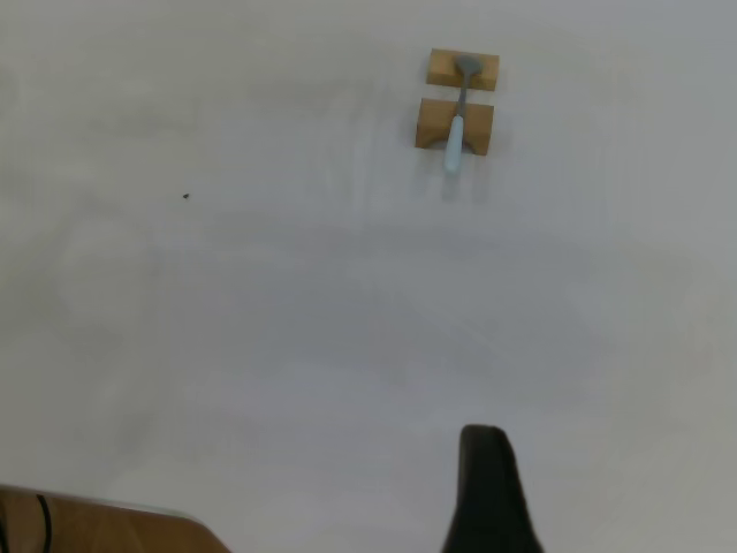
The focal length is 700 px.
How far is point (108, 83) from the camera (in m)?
0.62
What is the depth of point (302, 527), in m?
0.44
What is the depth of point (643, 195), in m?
0.57
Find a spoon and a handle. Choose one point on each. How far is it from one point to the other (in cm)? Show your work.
Spoon: at (469, 66), depth ≈ 60.7 cm
Handle: at (451, 164), depth ≈ 55.4 cm
Difference in the image plane ≈ 9.6 cm
Depth difference = 60.7 - 55.4 = 5.3 cm
Total distance = √(difference in the image plane² + depth difference²) = √(9.6² + 5.3²) = 11.0 cm
